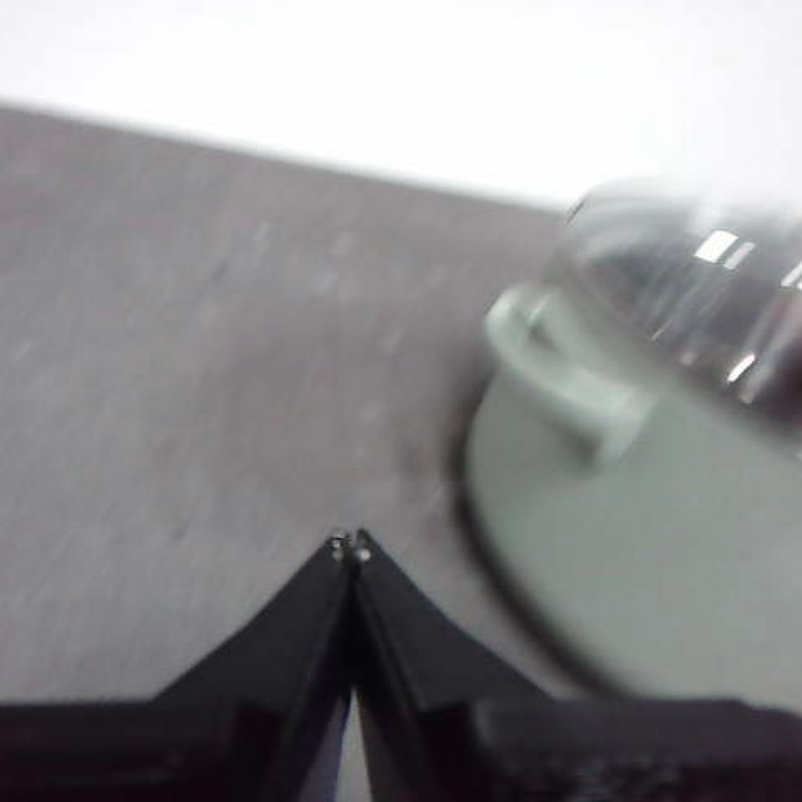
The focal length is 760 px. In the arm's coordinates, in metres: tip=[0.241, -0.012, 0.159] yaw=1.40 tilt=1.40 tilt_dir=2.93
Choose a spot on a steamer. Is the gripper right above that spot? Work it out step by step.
Steamer: pixel (672, 552)
Spot straight below the gripper: below the image
Offset right in the image: about 0.121 m
Offset up in the image: about 0.091 m
Image right, in the arm's axes = (cos(yaw), sin(yaw)) = (cos(1.40), sin(1.40)) = (0.170, 0.985)
Image up, in the arm's axes = (-sin(yaw), cos(yaw)) = (-0.985, 0.170)
Move = offset right * image right + offset up * image up = 0.121 * (0.170, 0.985) + 0.091 * (-0.985, 0.170) = (-0.069, 0.135) m
Target = tip + move = (0.241, -0.012) + (-0.069, 0.135) = (0.172, 0.123) m
Distance to move = sqrt((-0.069)^2 + 0.135^2) = 0.152 m
Lined up (within 0.02 m)? 0.152 >= 0.02, so no
